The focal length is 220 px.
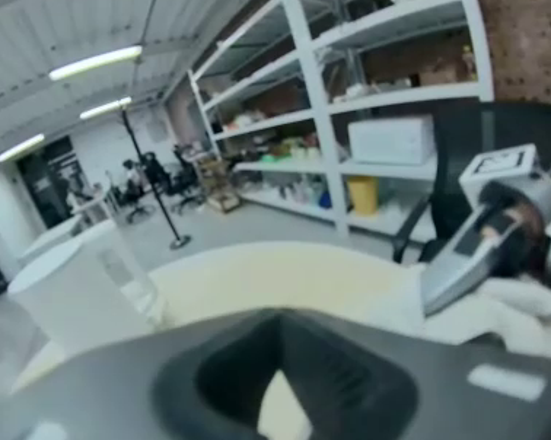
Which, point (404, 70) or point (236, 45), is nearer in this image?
point (404, 70)

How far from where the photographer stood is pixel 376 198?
1570mm

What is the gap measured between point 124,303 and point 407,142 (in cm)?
135.2

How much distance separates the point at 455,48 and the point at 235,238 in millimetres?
2362

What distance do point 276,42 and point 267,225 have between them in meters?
1.915

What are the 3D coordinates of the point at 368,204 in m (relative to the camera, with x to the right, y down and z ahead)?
(0.690, -0.107, 1.560)

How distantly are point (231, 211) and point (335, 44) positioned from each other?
2.206 metres

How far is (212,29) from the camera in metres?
2.481

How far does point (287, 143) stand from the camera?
217.1 centimetres

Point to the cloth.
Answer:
(513, 309)

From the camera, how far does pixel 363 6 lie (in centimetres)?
112.1

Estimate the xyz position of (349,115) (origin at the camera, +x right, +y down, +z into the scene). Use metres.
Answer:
(0.634, -0.887, 1.699)

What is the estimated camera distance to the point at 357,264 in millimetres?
425

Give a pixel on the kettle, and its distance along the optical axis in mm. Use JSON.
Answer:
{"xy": [86, 279], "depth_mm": 252}

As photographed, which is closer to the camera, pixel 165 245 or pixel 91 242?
pixel 91 242

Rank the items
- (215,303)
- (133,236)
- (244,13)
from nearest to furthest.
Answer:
(215,303) < (244,13) < (133,236)

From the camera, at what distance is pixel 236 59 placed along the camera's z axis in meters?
2.090

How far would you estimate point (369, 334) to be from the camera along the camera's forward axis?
0.255 ft

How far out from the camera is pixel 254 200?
2.658 metres
